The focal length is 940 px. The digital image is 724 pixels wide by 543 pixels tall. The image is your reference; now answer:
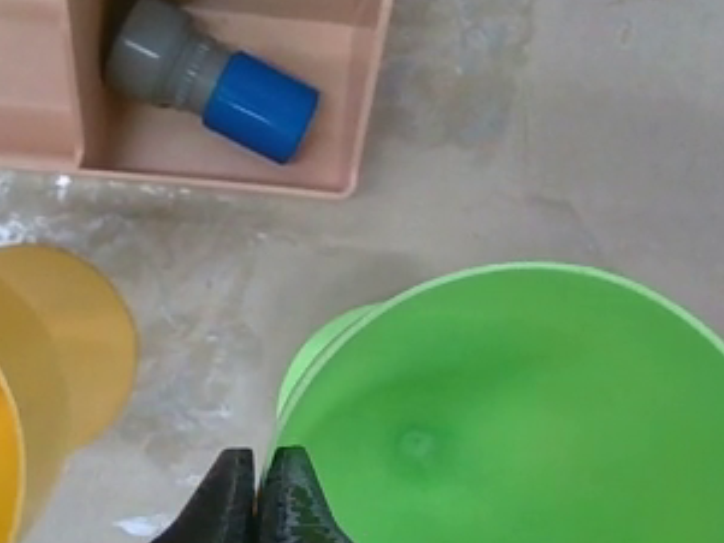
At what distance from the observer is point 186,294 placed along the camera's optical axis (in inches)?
12.64

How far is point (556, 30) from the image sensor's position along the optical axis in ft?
1.09

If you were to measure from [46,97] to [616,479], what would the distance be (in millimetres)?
206

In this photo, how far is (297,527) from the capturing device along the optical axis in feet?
0.34

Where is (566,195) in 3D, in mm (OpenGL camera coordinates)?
(71, 26, -334)

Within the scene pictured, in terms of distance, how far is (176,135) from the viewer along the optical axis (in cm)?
31.2

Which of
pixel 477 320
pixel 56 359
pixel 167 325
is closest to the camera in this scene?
pixel 477 320

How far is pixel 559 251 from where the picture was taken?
1.099ft

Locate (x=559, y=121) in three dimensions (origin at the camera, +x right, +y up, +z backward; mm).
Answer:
(68, 52, -332)

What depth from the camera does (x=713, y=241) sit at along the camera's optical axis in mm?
340

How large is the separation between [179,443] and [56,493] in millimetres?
46

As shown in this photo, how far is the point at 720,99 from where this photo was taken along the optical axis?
33.8 centimetres

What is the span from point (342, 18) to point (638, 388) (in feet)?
0.61

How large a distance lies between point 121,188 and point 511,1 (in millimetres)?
148

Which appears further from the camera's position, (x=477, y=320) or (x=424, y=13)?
(x=424, y=13)

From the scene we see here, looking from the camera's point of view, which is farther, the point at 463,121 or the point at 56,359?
the point at 463,121

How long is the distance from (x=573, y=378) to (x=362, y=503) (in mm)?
70

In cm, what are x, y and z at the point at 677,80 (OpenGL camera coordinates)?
(11.0, 6.7, -33.6)

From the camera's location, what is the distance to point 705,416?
15.1 centimetres

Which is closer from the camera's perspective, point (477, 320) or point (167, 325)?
point (477, 320)

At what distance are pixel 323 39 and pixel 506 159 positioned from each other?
0.247 feet

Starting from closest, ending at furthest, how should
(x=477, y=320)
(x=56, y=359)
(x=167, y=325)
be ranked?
1. (x=477, y=320)
2. (x=56, y=359)
3. (x=167, y=325)

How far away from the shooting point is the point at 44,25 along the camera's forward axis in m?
0.29
